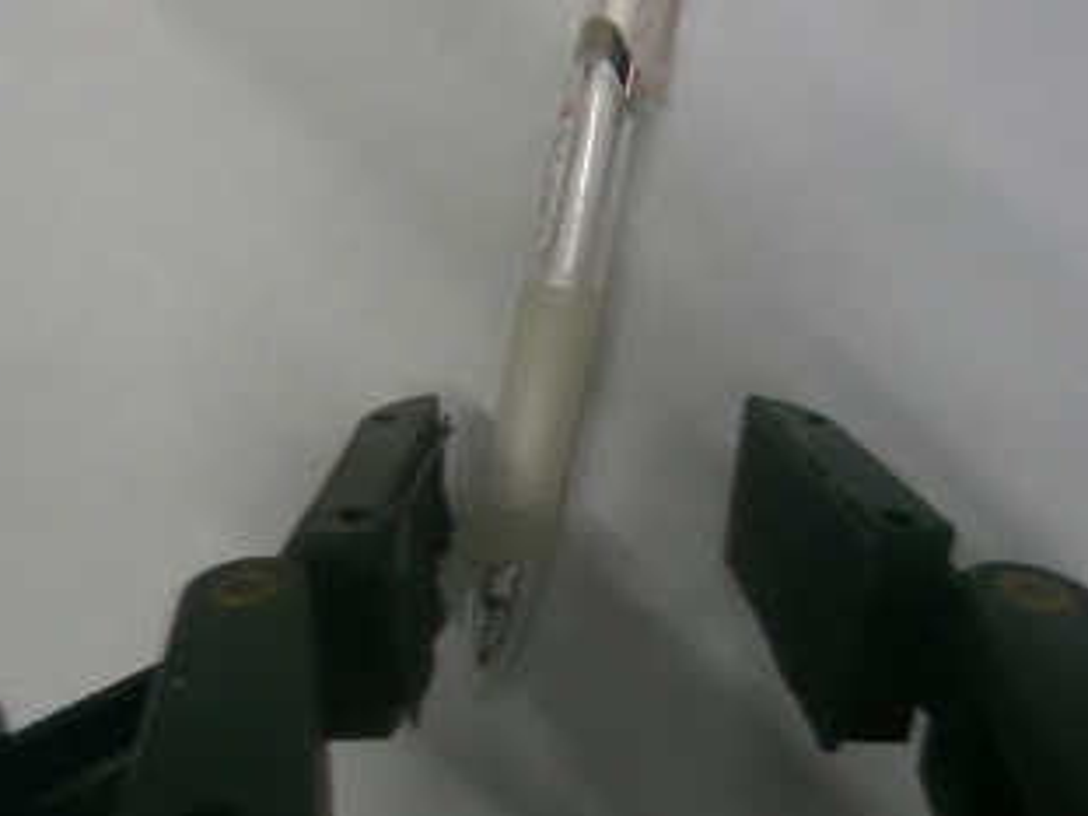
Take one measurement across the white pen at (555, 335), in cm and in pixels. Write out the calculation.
Physical size ≈ 1.1 cm
Endpoints: (517, 327), (592, 344)
Size in pixels = sqrt((592 - 517)^2 + (344 - 327)^2) = 77 px
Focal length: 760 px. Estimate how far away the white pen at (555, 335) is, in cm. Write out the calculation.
Distance from the camera = focal length * physical size / size in pixels = 760 * 1.1 / 77 = 10.9 cm
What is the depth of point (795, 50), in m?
0.122
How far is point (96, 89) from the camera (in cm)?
12.5
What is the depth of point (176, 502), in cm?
11.2
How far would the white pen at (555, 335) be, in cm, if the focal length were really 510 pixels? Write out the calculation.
Distance from the camera = focal length * physical size / size in pixels = 510 * 1.1 / 77 = 7.3 cm
